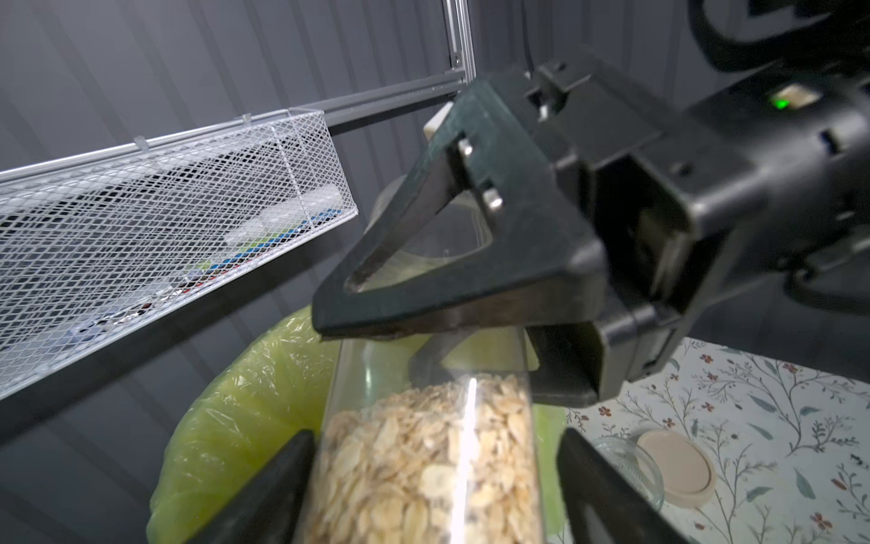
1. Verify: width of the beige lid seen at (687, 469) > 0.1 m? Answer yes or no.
no
